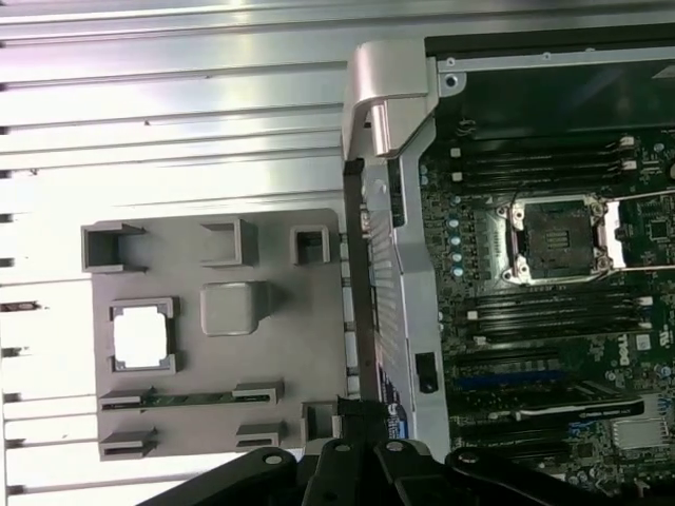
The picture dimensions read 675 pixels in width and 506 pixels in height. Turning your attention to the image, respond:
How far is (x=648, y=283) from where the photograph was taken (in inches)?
14.23

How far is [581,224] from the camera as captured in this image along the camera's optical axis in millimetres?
359

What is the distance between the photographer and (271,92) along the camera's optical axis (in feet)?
1.241

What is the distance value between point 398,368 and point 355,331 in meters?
0.122

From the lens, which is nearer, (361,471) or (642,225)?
(361,471)

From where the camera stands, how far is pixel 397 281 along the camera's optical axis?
0.726 ft

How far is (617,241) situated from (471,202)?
0.414ft

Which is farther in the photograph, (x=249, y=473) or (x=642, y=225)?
(x=642, y=225)

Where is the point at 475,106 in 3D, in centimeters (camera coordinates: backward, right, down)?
(-28.0, 9.4, -10.3)

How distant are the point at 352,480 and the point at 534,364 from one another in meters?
0.309

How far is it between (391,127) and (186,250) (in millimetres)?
229

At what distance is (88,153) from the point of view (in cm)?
37.4

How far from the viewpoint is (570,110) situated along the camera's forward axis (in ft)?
0.992

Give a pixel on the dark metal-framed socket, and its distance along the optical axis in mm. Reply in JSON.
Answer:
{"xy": [556, 237], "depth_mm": 359}

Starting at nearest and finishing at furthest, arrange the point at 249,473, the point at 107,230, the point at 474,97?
the point at 249,473 → the point at 474,97 → the point at 107,230

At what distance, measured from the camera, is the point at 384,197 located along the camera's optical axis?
22.7 centimetres

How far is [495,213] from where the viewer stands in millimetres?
361

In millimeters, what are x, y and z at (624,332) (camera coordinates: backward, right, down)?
(-356, 249, 63)
